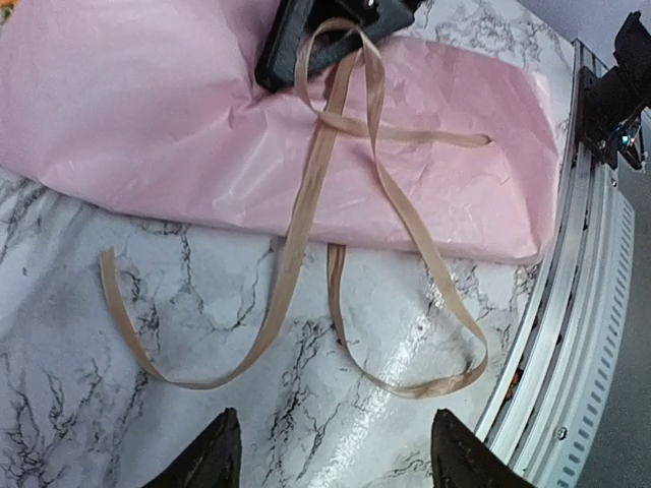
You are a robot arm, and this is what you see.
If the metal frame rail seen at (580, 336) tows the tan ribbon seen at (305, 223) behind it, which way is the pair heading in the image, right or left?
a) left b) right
b)
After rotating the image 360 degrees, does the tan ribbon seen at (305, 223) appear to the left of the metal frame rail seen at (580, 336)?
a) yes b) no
a)
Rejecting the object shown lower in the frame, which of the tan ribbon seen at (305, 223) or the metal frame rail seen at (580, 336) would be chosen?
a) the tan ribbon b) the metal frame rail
a)
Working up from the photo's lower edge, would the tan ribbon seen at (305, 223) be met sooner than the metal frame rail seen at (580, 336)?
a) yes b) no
b)
